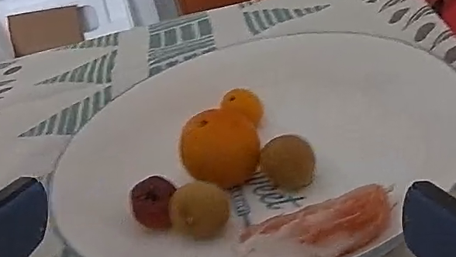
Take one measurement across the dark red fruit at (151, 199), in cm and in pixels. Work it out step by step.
True size ~ 2.6 cm
Endpoints: (147, 228), (156, 175)
Apparent size = sqrt((156 - 147)**2 + (228 - 175)**2) = 54 px
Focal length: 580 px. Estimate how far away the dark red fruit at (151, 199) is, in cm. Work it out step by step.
Distance from the camera = focal length * true size / apparent size = 580 * 2.6 / 54 = 27.9 cm
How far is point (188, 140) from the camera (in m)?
0.280
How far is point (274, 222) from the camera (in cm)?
22.6
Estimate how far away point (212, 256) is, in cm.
24.1
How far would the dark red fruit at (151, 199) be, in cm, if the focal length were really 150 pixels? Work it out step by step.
Distance from the camera = focal length * true size / apparent size = 150 * 2.6 / 54 = 7.2 cm
